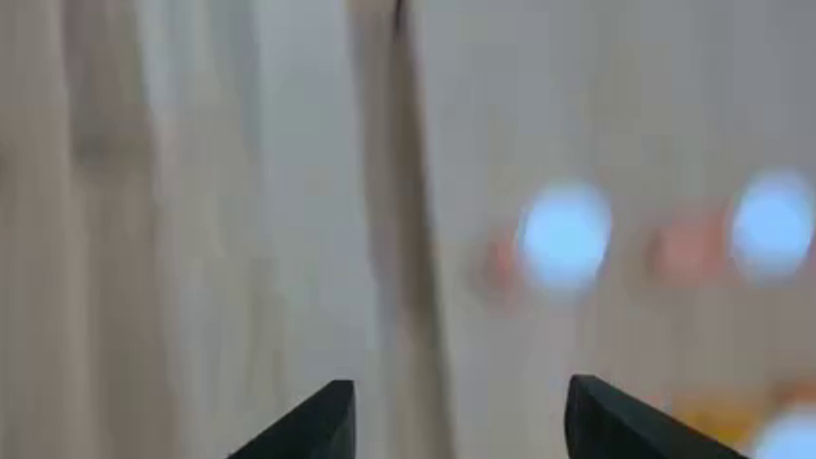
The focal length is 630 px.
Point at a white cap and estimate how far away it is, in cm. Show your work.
Position in the image: (772, 227)
Opposite edges: (732, 225), (815, 225)
Span in pixels = 815 - 732 = 83 px
True span ≈ 2.6 cm
Depth = focal length × true span / span in pixels = 630 × 2.6 / 83 = 19.7 cm
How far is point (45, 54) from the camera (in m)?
0.284
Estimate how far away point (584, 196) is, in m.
0.253
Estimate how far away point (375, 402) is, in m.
0.285
